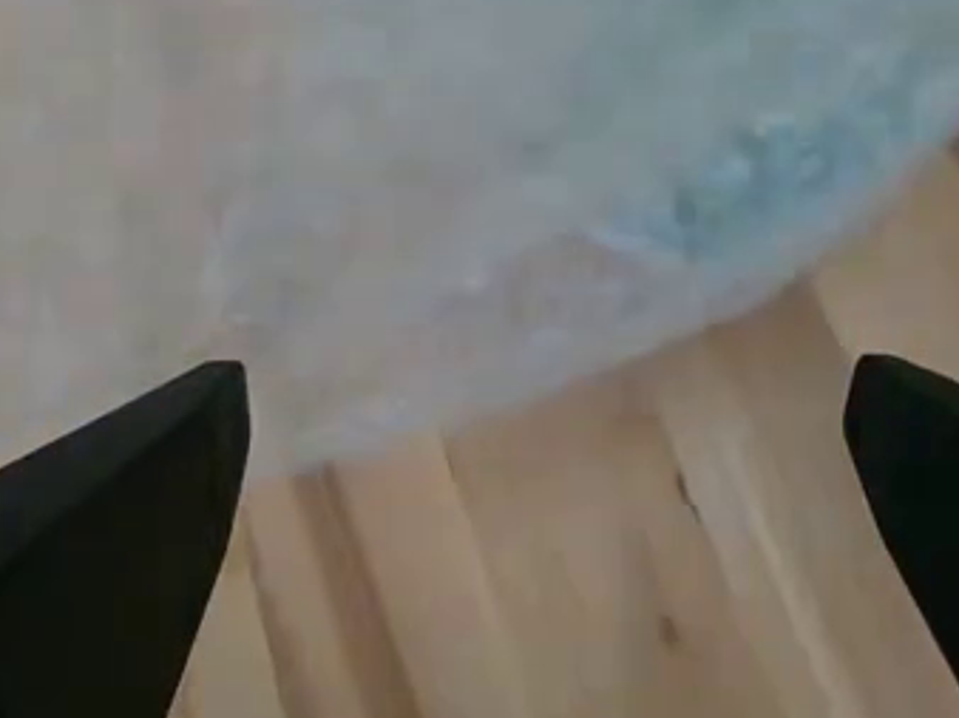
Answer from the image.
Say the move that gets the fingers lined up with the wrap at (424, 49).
left: 0.024 meters and up: 0.022 meters
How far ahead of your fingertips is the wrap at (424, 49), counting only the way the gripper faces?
0.131 meters
